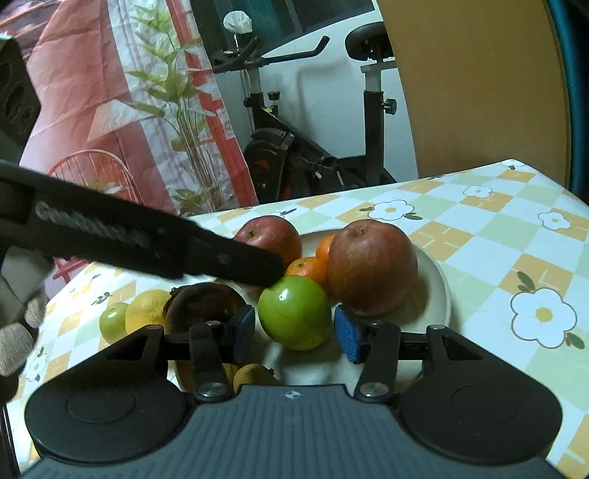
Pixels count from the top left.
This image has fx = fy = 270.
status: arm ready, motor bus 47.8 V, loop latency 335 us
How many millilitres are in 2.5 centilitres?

25 mL

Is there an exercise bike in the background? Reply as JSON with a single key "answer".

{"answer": "yes"}

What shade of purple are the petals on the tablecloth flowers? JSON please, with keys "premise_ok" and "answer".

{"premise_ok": false, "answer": "The petals aren't purple, they're white."}

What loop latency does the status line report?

335 us

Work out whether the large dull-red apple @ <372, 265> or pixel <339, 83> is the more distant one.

pixel <339, 83>

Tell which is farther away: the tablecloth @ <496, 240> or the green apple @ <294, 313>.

the tablecloth

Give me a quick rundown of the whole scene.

A black two-fingered gripper is reaching toward a pale plate of assorted fruit on a table with a checked, flowered cloth. Another dark arm-like part comes in from the left. Behind the table are a printed curtain, a brown panel and some exercise equipment.

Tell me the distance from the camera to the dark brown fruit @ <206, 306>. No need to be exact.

15 cm

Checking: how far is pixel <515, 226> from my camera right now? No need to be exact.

21 cm

